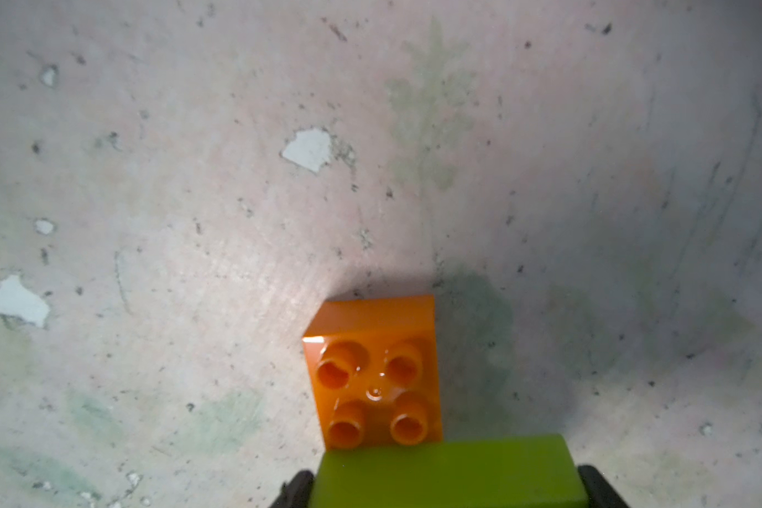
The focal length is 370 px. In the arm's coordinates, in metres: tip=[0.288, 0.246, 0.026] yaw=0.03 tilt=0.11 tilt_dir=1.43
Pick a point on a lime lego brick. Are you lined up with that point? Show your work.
Lime lego brick: pixel (447, 501)
Where the gripper would land: (438, 481)
Offset right in the image ≈ 0.001 m
Offset up in the image ≈ 0.015 m, ignoring height (the point only appears below the landing spot because of the viewpoint)
Image right, in the arm's axes = (cos(yaw), sin(yaw)) = (cos(0.03), sin(0.03)) = (1.000, 0.030)
Image up, in the arm's axes = (-sin(yaw), cos(yaw)) = (-0.030, 1.000)
Move = offset right · image right + offset up · image up = 0.001 · (1.000, 0.030) + 0.015 · (-0.030, 1.000) = (0.001, 0.015) m
Goal = tip + move = (0.288, 0.246) + (0.001, 0.015) = (0.289, 0.261) m
Distance to move = √(0.001² + 0.015²) = 0.015 m
Lined up (within 0.02 m)? 0.015 < 0.02, so yes
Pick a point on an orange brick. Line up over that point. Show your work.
Orange brick: pixel (375, 381)
Where the gripper would land: (438, 481)
Offset right in the image ≈ -0.013 m
Offset up in the image ≈ 0.031 m
Image right, in the arm's axes = (cos(yaw), sin(yaw)) = (cos(0.03), sin(0.03)) = (1.000, 0.030)
Image up, in the arm's axes = (-sin(yaw), cos(yaw)) = (-0.030, 1.000)
Move = offset right · image right + offset up · image up = -0.013 · (1.000, 0.030) + 0.031 · (-0.030, 1.000) = (-0.014, 0.031) m
Goal = tip + move = (0.288, 0.246) + (-0.014, 0.031) = (0.274, 0.277) m
Distance to move = √((-0.014)² + 0.031²) = 0.034 m
Already lined up (within 0.02 m)? 0.034 ≥ 0.02, so no
